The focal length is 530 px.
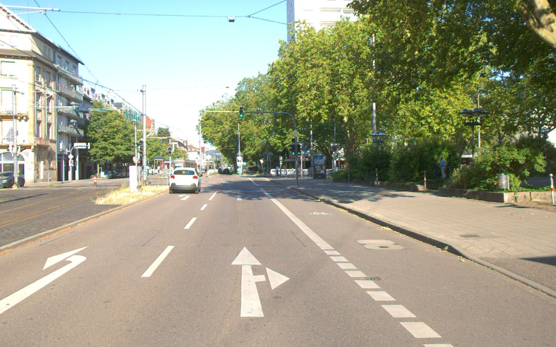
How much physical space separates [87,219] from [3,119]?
192 ft

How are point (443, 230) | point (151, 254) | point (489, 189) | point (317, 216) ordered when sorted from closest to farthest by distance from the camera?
point (151, 254) < point (443, 230) < point (317, 216) < point (489, 189)

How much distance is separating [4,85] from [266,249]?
6559 cm

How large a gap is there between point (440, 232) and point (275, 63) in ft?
151

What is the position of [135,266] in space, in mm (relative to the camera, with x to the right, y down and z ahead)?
(-2325, 1439, 8631)

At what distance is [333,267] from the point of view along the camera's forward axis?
341 inches

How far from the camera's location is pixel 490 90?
243ft

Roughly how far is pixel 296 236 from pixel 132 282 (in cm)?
602

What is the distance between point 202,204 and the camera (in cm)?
2404

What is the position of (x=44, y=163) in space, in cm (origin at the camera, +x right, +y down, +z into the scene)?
(-3152, -136, 7094)

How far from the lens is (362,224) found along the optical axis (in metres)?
15.9

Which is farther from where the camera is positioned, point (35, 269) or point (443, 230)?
point (443, 230)

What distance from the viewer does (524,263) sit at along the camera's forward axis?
28.6 ft

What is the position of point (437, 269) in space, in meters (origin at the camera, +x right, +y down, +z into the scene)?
(2.59, 1.49, 8.63)

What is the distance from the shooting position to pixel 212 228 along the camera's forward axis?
1428cm

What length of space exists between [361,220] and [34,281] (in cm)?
1130

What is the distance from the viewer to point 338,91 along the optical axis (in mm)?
63710

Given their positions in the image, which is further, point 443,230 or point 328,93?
point 328,93

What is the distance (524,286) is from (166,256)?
19.4 ft

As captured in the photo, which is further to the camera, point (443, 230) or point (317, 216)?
point (317, 216)

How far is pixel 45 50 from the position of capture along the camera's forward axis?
239 feet

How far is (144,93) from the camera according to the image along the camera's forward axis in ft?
134

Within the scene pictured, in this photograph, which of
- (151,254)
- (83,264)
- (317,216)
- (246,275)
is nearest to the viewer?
(246,275)
